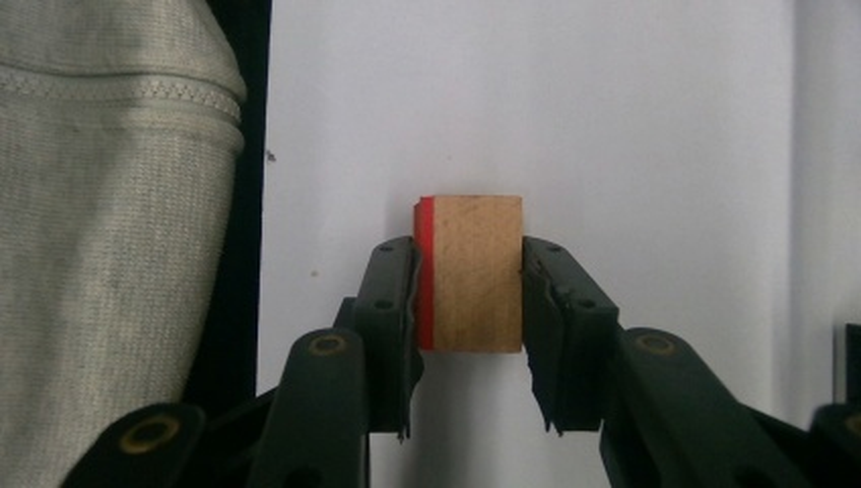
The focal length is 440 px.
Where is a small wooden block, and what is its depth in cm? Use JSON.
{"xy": [474, 273], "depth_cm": 8.3}
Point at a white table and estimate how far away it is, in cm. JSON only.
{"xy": [628, 123], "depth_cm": 11.8}
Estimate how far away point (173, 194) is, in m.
0.14
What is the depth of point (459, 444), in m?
0.12
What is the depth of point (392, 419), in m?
0.07
